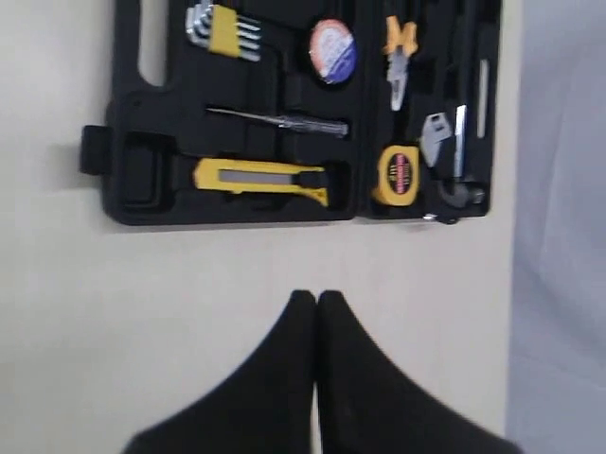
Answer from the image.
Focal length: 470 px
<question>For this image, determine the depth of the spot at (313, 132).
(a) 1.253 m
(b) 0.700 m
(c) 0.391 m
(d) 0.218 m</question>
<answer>c</answer>
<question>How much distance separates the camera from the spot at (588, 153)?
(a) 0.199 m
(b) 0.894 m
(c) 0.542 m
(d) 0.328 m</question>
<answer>b</answer>
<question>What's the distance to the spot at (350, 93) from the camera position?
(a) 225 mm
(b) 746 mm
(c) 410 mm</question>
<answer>c</answer>
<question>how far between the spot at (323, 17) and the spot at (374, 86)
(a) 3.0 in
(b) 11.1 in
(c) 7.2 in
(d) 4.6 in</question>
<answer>a</answer>
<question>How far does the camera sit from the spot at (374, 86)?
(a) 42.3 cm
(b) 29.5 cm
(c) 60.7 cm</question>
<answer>a</answer>
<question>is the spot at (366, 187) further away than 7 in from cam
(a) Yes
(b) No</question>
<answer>a</answer>
